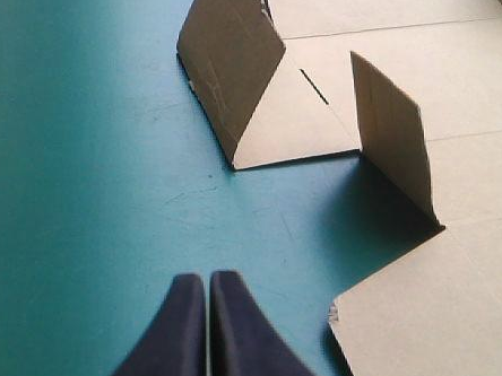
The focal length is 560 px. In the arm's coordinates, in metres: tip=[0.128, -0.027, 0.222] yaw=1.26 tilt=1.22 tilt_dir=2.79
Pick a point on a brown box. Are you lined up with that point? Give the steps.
Brown box: pixel (477, 352)
Spot straight below the gripper: below the image
Gap right in the image ≈ 0.157 m
Gap up in the image ≈ 0.085 m
Image right, in the arm's axes = (cos(yaw), sin(yaw)) = (cos(1.26), sin(1.26)) = (0.306, 0.952)
Image up, in the arm's axes = (-sin(yaw), cos(yaw)) = (-0.952, 0.306)
Move = gap right × image right + gap up × image up = 0.157 × (0.306, 0.952) + 0.085 × (-0.952, 0.306) = (-0.033, 0.175) m
New position = tip + move = (0.128, -0.027) + (-0.033, 0.175) = (0.095, 0.148) m
Length of the move = √((-0.033)² + 0.175²) = 0.178 m
Lined up (within 0.02 m)? 0.178 ≥ 0.02, so no
